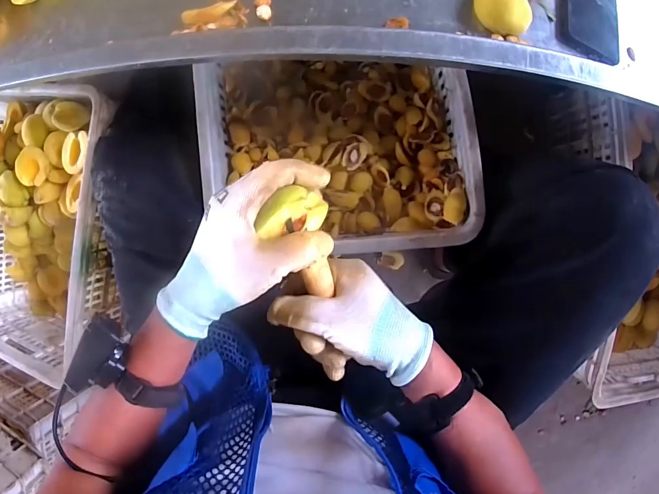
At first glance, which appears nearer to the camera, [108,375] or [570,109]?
[108,375]

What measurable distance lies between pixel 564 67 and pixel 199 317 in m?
0.38

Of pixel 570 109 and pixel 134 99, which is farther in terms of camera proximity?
pixel 570 109

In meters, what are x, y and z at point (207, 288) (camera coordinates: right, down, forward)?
(-0.088, 0.031, 0.283)

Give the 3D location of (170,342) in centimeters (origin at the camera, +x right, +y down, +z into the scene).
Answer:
(-12.6, 8.0, 30.4)

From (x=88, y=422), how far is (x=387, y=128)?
1.705 ft

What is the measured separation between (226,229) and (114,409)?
19.1cm

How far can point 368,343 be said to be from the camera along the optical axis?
305mm

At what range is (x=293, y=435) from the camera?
31.3 centimetres

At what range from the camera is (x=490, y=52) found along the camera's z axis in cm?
29.4

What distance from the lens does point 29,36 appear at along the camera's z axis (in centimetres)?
36.2

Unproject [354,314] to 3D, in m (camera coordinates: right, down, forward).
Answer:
(0.020, 0.051, 0.306)

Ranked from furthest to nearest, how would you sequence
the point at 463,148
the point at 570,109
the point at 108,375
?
the point at 570,109 > the point at 463,148 > the point at 108,375

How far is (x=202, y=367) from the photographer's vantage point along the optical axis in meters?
0.41

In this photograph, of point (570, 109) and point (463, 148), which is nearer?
point (463, 148)

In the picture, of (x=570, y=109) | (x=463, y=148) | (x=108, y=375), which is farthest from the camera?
(x=570, y=109)

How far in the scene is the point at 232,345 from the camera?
401mm

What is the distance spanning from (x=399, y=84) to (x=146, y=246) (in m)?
0.43

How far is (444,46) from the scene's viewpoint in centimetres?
29.7

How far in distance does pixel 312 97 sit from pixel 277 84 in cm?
5.6

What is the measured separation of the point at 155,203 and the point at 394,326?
315 millimetres

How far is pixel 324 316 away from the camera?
0.30m

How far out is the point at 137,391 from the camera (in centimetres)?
29.8
